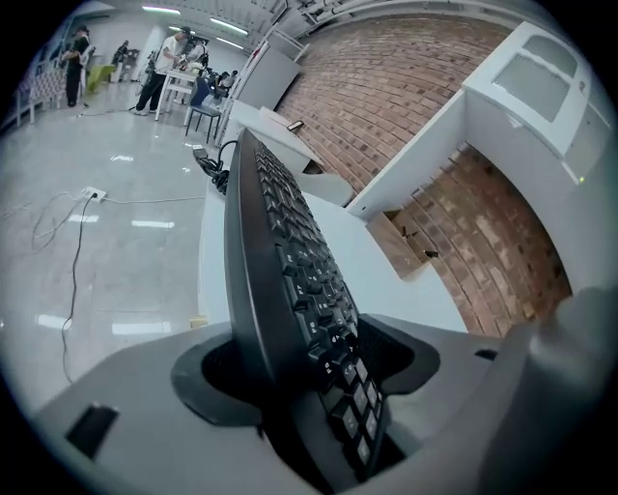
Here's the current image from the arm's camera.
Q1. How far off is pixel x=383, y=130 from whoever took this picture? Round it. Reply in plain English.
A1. Pixel x=383, y=130 sits 61 centimeters from the camera.

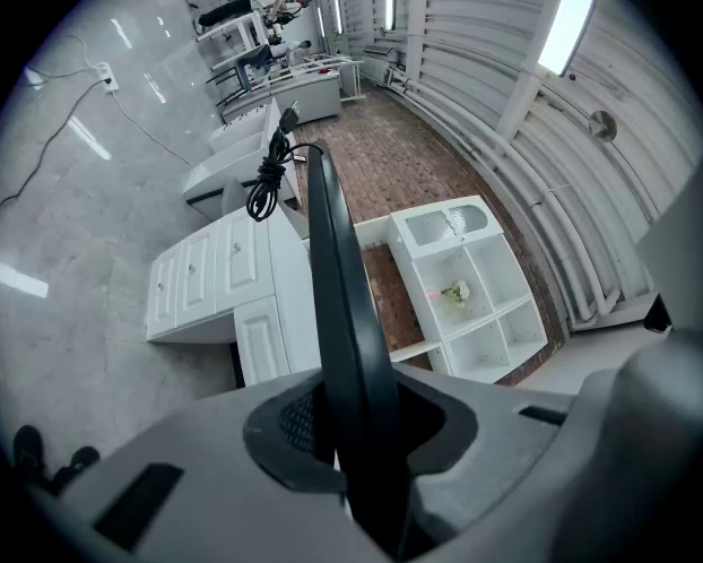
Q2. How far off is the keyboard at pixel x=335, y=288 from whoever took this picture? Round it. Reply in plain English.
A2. The keyboard at pixel x=335, y=288 sits 9 centimeters from the camera.

